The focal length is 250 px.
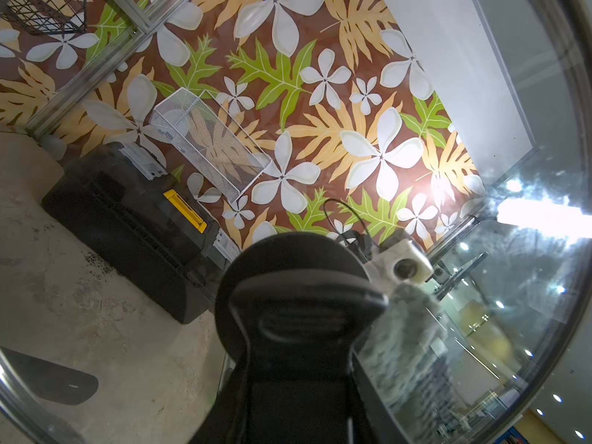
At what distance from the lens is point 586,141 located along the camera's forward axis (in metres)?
0.107

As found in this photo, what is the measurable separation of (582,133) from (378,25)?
0.789 m

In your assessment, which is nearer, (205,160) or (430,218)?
(205,160)

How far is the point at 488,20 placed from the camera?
2.487ft

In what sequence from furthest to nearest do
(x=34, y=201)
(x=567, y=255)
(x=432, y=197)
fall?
(x=432, y=197)
(x=34, y=201)
(x=567, y=255)

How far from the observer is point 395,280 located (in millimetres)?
222

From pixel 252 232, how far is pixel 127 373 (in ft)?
1.432

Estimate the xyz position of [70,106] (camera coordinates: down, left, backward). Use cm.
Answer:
(-28.8, 59.8, -66.9)

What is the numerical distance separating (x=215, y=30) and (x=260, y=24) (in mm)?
123

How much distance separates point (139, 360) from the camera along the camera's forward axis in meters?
0.475

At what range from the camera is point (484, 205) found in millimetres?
838

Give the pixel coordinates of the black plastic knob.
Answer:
[293, 254]

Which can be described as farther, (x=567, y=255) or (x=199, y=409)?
(x=199, y=409)

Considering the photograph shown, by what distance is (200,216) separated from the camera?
0.663 metres

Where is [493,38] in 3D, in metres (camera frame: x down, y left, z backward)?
(-0.554, -0.638, -0.776)

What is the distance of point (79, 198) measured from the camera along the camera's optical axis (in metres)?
0.511

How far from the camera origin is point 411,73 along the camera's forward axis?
0.740 m
